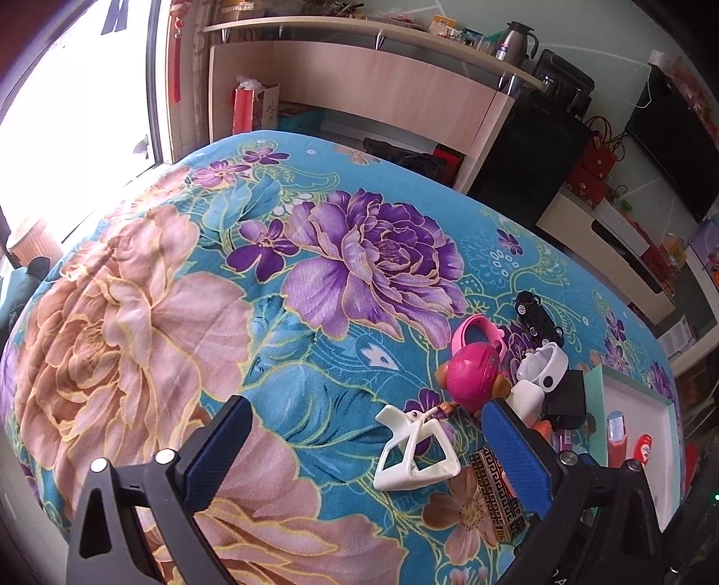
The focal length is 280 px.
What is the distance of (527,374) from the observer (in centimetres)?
21.7

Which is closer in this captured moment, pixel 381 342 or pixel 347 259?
pixel 381 342

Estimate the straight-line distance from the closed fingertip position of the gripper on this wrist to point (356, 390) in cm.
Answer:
5.4

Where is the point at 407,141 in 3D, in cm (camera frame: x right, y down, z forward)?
(24.1, -99.7, 133.0)

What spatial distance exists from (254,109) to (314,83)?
414 mm

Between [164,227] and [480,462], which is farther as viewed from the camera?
[164,227]

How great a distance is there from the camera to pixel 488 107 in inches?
35.58

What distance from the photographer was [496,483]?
151 mm

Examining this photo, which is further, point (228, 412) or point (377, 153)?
point (377, 153)

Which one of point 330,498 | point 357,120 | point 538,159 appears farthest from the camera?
point 357,120

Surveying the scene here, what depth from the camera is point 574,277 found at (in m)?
0.341

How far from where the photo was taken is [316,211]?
0.279 metres

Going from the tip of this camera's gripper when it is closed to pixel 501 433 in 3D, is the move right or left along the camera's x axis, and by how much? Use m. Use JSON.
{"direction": "right", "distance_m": 0.052}

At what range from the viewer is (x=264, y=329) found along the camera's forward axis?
7.49 inches

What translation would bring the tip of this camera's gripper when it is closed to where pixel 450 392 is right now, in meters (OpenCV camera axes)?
(0.051, 0.010, 0.024)

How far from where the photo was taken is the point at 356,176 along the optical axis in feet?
1.117

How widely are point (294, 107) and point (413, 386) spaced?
62.42 inches

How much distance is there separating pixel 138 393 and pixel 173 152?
56.27 inches

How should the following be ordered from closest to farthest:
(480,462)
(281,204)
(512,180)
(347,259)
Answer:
(480,462) < (347,259) < (281,204) < (512,180)

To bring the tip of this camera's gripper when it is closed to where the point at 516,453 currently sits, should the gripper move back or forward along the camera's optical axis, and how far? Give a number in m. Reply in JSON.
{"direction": "back", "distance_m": 0.055}

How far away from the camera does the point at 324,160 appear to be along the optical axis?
347 mm

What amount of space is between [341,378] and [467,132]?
1366 millimetres

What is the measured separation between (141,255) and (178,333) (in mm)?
100

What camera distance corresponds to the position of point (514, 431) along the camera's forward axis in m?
0.080

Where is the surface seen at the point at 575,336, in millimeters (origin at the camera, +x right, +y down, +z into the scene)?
(269, 24, 276)

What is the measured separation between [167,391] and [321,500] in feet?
0.403

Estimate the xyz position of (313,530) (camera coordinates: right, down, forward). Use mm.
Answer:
(-30, 125, 125)
